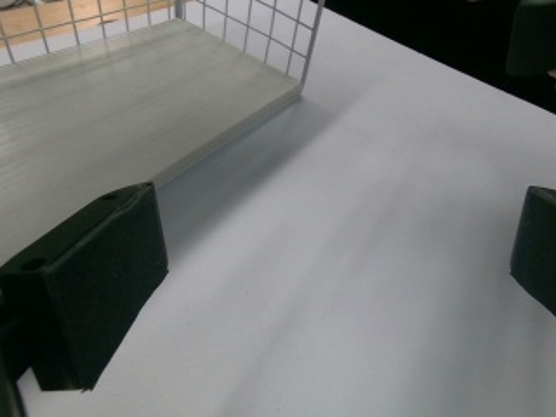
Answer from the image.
camera-to-point at (330, 143) minus camera-to-point at (14, 228)? (Unit: mm) Leave out the unit.
117

How far into the scene is the point at (191, 381), counting from the camera? (Unit: mm) Leave out the unit.
178

Report the point-to-point distance between the point at (191, 381) and the point at (14, 228). (Unit: mm) Leave out the unit.
119

In this image, is the point at (403, 249) over 200 millimetres away from the camera?
Yep.

